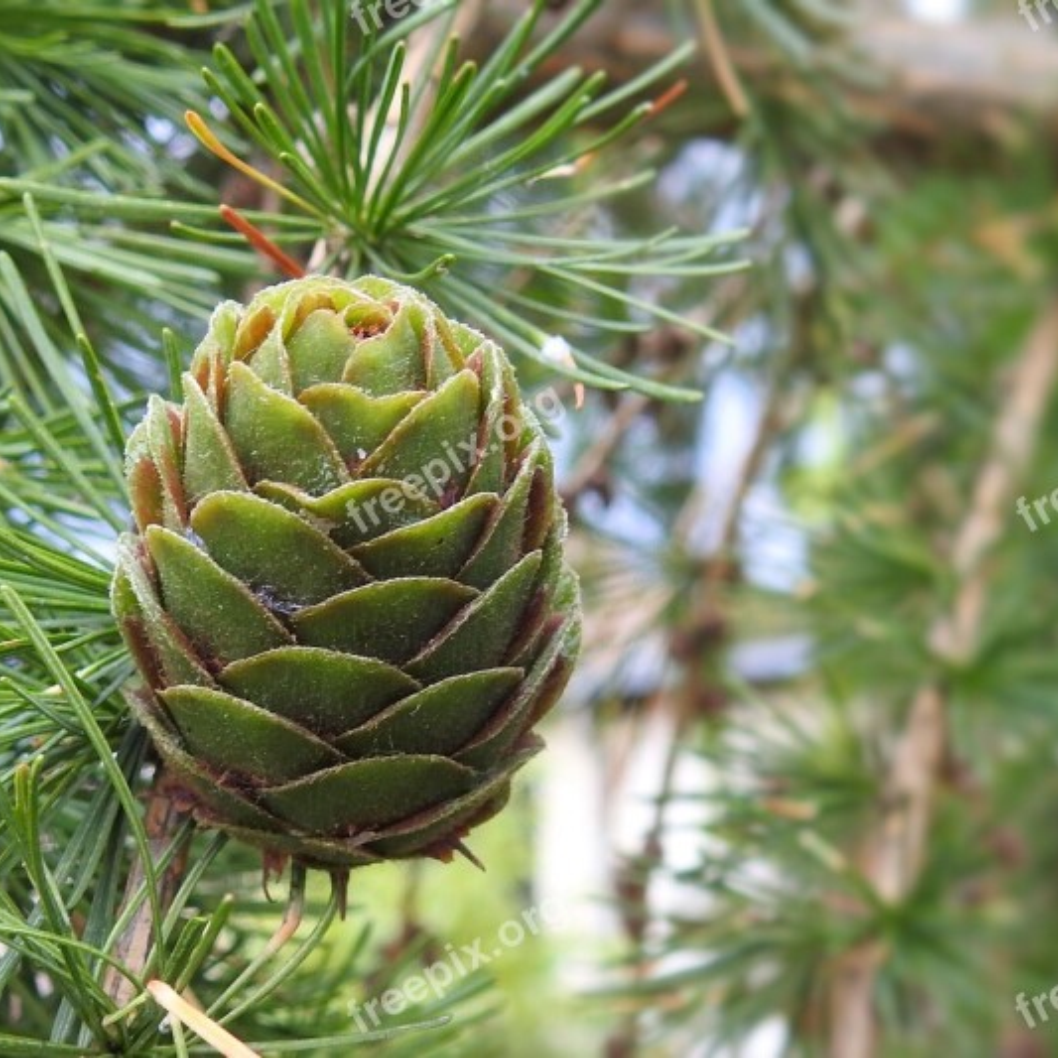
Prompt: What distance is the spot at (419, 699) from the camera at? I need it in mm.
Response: 108 mm.

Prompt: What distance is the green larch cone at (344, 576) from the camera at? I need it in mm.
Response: 109 mm.

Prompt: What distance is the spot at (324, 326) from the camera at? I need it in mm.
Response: 111 mm.

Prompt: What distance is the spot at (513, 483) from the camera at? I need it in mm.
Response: 110 mm.

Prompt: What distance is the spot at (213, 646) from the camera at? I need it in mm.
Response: 109 mm.

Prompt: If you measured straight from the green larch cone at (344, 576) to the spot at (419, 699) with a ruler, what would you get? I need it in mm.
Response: 7 mm.

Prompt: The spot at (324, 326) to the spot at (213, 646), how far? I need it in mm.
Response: 17 mm.

